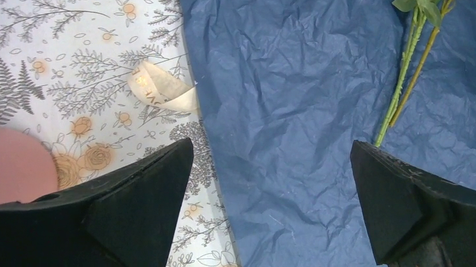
Can the hand, opened 2 cm, get around the cream ribbon located at 158,89? (yes/no)
No
How long would the cream ribbon located at 158,89 be if I held it up to a ruler? Tell me briefly.
close to 7.9 cm
camera to the cream ribbon located at 158,89 distance pls
Tell me briefly.
Maybe 32.5 cm.
